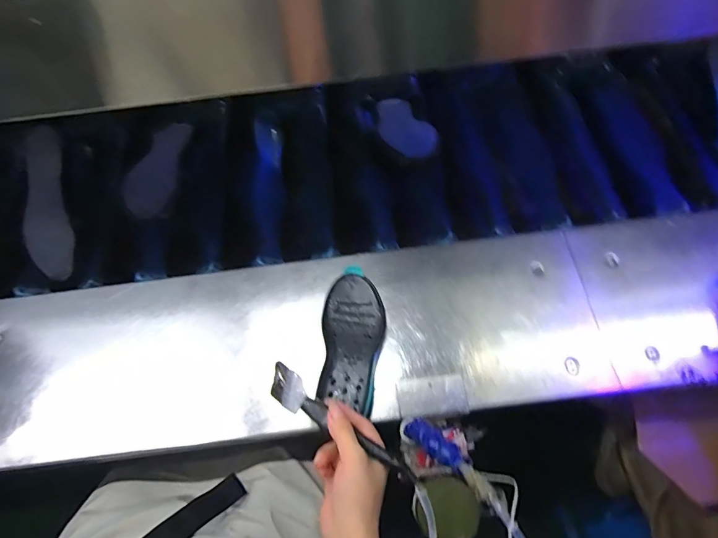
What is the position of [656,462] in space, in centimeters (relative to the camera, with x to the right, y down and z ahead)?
(43.6, 28.4, 63.8)

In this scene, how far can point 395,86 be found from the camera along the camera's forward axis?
0.842 metres

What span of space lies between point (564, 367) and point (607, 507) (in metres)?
0.752

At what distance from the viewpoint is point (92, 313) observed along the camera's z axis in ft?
2.033

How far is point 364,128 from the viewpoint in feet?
2.514

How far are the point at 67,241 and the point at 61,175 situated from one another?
0.116m

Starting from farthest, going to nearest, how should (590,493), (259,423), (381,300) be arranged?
(590,493) → (381,300) → (259,423)

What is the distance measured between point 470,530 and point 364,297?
0.308 meters

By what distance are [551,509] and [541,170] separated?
0.925m

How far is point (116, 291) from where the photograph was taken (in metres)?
0.637

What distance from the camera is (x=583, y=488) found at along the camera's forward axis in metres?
1.130

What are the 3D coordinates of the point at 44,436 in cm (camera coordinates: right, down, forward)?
(-42.1, 22.4, 58.2)

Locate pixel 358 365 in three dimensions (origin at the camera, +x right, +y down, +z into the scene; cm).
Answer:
(-0.1, 12.4, 55.8)

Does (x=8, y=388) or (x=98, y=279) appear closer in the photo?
(x=8, y=388)

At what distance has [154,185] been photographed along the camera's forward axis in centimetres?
62.7

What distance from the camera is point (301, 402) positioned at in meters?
0.427

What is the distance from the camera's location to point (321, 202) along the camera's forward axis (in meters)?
0.765

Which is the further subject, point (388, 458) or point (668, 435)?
point (668, 435)

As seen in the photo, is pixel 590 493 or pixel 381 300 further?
pixel 590 493

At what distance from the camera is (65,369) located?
600 millimetres

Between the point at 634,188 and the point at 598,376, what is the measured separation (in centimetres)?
35.5

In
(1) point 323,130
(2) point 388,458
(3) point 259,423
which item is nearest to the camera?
(2) point 388,458

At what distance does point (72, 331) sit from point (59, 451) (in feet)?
0.518
